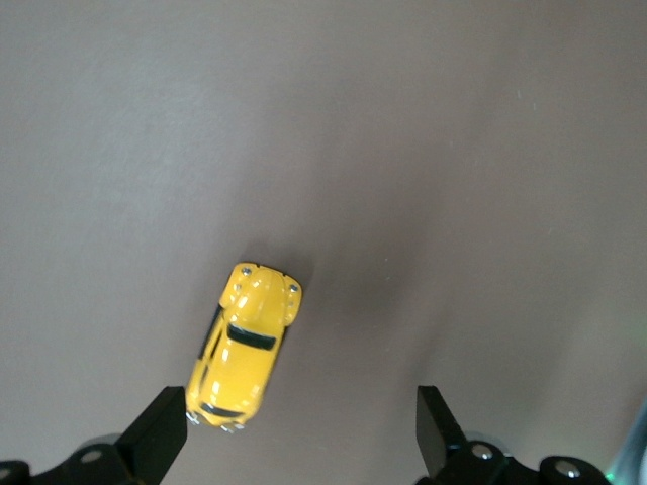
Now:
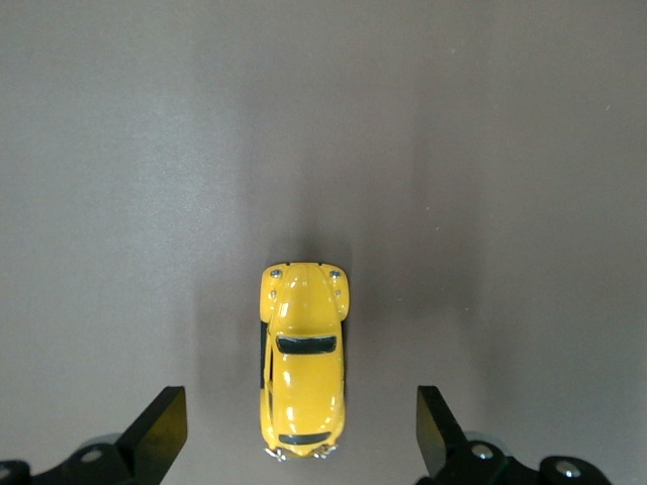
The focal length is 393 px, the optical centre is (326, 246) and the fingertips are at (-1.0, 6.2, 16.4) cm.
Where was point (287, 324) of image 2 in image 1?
[241, 316]
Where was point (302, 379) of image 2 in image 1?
[236, 363]
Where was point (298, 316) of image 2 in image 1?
[252, 312]
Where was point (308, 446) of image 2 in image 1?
[221, 418]
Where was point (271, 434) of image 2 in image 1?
[194, 400]
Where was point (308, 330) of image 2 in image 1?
[256, 327]
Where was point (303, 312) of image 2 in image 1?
[257, 310]
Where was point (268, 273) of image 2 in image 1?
[239, 268]
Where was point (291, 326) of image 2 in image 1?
[243, 319]
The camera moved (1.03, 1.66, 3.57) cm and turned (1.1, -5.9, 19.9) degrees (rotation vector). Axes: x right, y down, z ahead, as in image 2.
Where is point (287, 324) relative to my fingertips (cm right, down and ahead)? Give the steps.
In image 1: (241, 316)
Lens distortion: small
With the camera's turn undone = (241, 316) rotated by (-1.1, 5.9, -19.9) degrees = (311, 340)
Disparity in x = 311 − 287 = 24 px
Pixels from centre = 311 − 326 = -15 px
Depth = (focal length × move right − pixels from centre × move ahead) / disparity = (393 × 1.03 − (-15) × 3.57) / 24 = (404.79 − (-53.55)) / 24 = 458.34 / 24 = 19.1 cm
Right of the camera = (x − centre x) × depth / focal length = (287 − 326) × 19.1 / 393 = -1.9 cm
Down from the camera = (y − centre y) × depth / focal length = (324 − 246) × 19.1 / 393 = 3.8 cm
Offset = (right, down, depth) − fingertips = (-1.9, 3.8, 19.1) − (-1.0, 6.2, 16.4) = (-0.9, -2.4, 2.7) cm
Between the fingers? no
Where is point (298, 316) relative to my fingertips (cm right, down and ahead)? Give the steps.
In image 1: (252, 312)
Lens distortion: small
With the camera's turn undone = (252, 312) rotated by (-1.1, 5.9, -19.9) degrees = (320, 333)
Disparity in x = 320 − 298 = 22 px
Pixels from centre = 320 − 326 = -6 px
Depth = (focal length × move right − pixels from centre × move ahead) / disparity = (393 × 1.03 − (-6) × 3.57) / 22 = (404.79 − (-21.42)) / 22 = 426.21 / 22 = 19.4 cm
Right of the camera = (x − centre x) × depth / focal length = (298 − 326) × 19.4 / 393 = -1.4 cm
Down from the camera = (y − centre y) × depth / focal length = (316 − 246) × 19.4 / 393 = 3.5 cm
Offset = (right, down, depth) − fingertips = (-1.4, 3.5, 19.4) − (-1.0, 6.2, 16.4) = (-0.4, -2.7, 3.0) cm
Between the fingers? no
